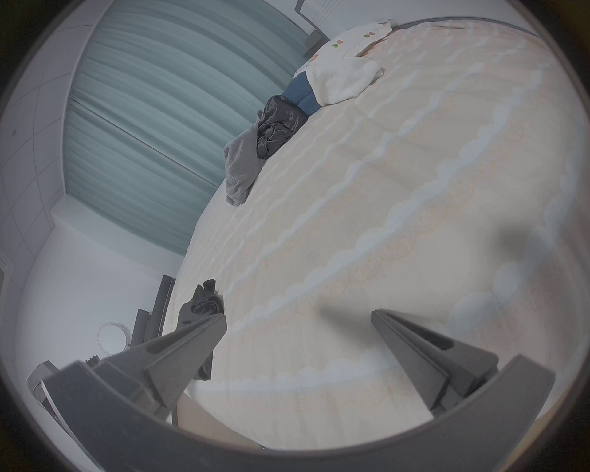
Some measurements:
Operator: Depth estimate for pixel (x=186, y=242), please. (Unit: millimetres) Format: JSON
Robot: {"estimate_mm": 2236}
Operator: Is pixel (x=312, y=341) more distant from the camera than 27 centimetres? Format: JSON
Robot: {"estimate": false}
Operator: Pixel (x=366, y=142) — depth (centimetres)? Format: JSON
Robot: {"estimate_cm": 16.0}
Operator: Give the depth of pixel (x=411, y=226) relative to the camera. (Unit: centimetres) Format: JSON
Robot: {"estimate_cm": 9.3}
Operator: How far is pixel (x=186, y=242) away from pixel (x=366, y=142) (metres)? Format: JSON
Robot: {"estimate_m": 2.755}
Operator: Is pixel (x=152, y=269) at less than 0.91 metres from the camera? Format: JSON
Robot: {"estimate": false}
